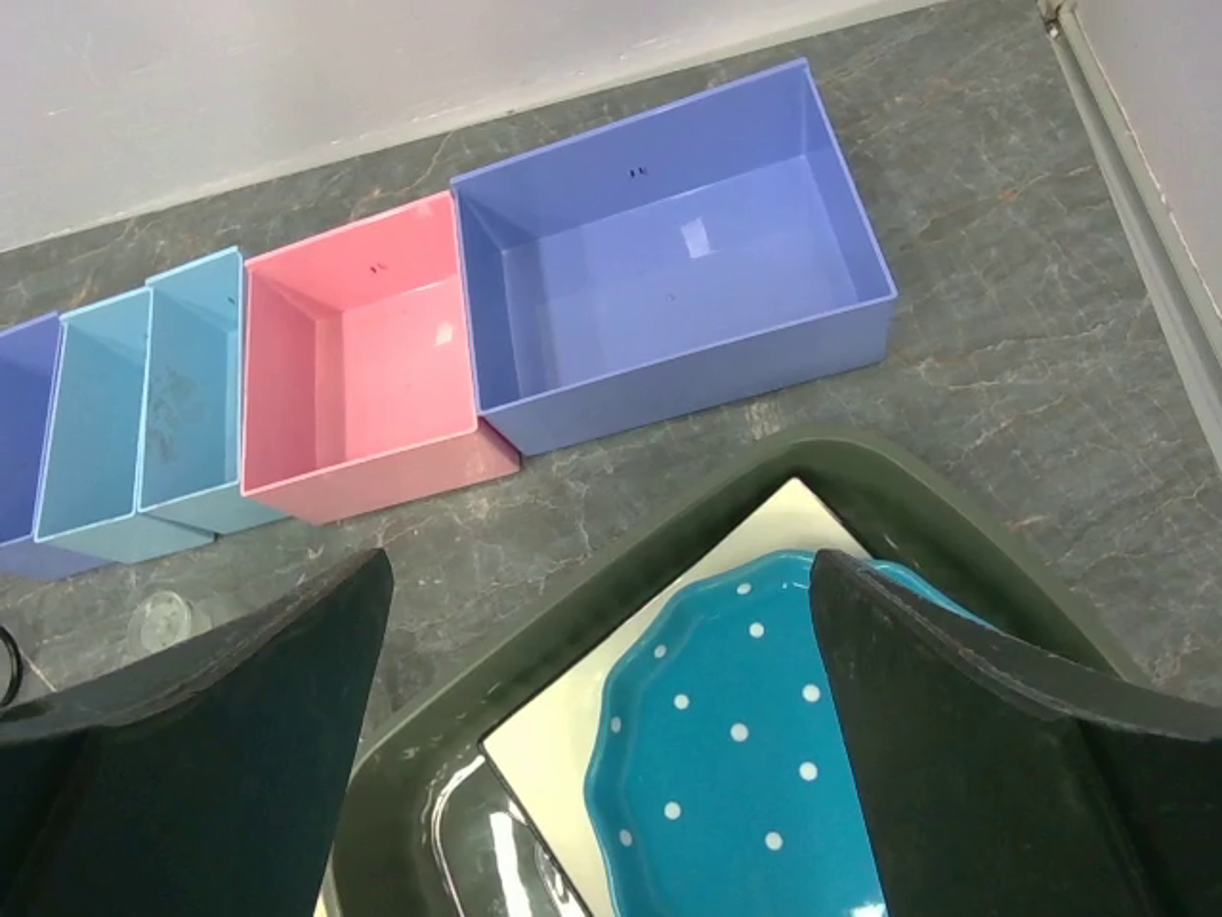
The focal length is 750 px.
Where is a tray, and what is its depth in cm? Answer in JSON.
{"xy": [392, 868], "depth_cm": 38.2}
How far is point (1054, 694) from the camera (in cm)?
7.5
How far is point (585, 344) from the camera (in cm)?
48.3
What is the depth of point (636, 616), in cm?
38.2
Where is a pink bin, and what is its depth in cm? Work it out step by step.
Position in the image: (363, 421)
Endpoints: (318, 235), (388, 505)
Size in the image = √((388 - 318)² + (505 - 235)²) = 279 px
Actual size ≈ 17.8 cm
Distance = focal length · actual size / size in the image = 750 · 17.8 / 279 = 47.8 cm
